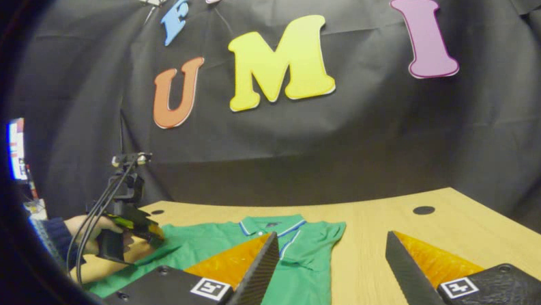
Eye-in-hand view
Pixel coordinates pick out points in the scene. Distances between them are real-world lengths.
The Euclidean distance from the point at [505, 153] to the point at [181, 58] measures 1.292 m.
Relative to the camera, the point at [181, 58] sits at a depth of 0.860 m.
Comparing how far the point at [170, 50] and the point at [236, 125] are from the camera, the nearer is the point at [236, 125].
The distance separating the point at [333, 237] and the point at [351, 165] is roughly 0.256 m.
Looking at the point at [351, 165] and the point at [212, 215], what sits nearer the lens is the point at [351, 165].
